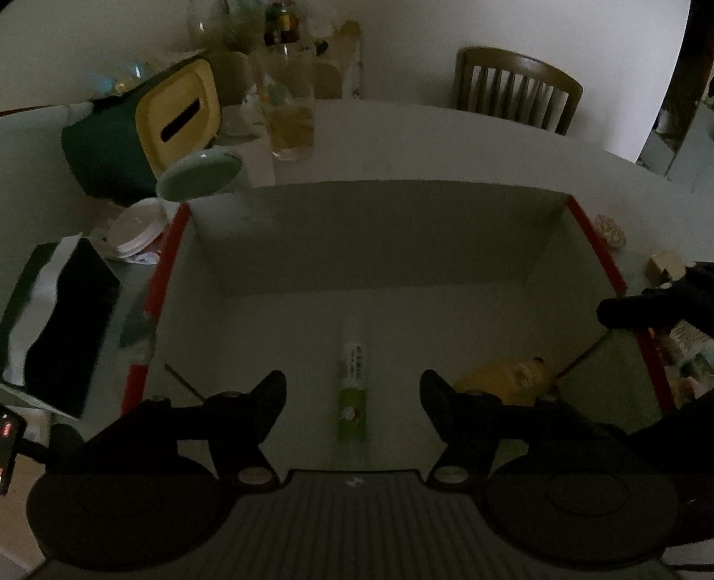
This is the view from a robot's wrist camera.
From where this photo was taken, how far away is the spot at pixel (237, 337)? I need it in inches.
9.8 inches, roughly.

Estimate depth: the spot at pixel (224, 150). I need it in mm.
The camera is 281 millimetres from the spot at pixel (224, 150).

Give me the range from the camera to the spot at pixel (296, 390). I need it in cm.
Depth: 22.8 centimetres.

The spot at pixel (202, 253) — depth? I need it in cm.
Approximately 21.4 centimetres.

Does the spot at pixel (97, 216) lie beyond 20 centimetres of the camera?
yes

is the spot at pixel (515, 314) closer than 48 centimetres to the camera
yes

